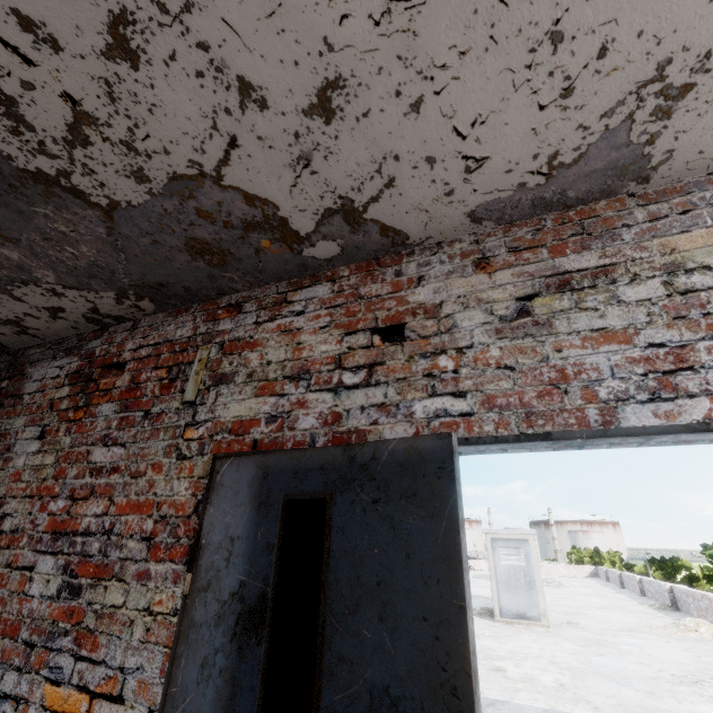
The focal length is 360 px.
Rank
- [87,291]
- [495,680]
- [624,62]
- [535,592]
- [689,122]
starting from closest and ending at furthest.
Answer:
[624,62], [689,122], [87,291], [495,680], [535,592]

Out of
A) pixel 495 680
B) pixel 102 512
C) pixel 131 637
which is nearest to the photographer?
pixel 131 637

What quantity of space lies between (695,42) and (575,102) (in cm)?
31

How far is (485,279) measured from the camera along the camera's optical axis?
1.62 metres

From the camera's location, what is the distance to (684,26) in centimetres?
104

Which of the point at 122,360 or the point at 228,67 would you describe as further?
the point at 122,360

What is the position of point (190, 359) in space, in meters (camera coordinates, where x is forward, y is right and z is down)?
(2.17, -1.00, 0.02)

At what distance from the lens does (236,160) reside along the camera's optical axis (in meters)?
1.47

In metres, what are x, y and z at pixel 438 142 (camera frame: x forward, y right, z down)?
(1.37, 0.31, -0.82)

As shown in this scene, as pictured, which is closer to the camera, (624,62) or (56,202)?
(624,62)

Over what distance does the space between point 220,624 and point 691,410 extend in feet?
5.84

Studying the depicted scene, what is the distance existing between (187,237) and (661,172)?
2.14m

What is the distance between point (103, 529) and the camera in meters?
1.85

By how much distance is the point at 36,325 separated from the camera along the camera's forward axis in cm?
273

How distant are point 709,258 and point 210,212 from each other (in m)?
2.04

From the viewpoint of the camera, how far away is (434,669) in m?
0.94

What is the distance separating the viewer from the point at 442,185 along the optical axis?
153cm

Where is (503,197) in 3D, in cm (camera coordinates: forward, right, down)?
(158, 65, -70)

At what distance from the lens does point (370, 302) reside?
5.96 feet

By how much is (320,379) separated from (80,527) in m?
1.52

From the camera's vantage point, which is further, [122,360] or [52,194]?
[122,360]

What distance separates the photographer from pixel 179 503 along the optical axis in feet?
5.69

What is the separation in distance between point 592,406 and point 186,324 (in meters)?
2.23
